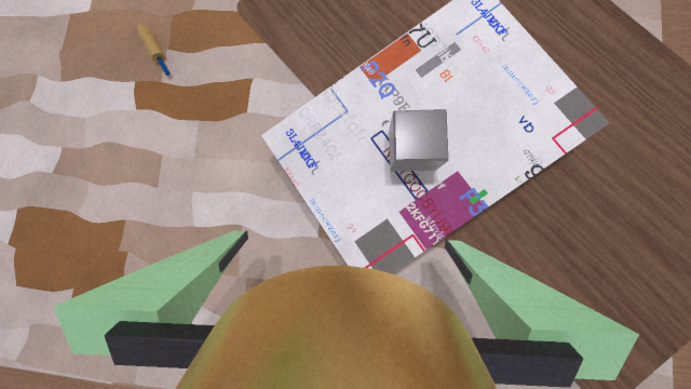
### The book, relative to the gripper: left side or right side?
Right

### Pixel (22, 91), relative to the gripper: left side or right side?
Left

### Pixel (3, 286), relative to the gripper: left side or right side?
Left

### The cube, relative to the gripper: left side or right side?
Right

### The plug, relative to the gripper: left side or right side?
Left

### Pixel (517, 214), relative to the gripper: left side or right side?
Right

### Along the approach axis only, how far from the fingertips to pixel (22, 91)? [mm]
123mm

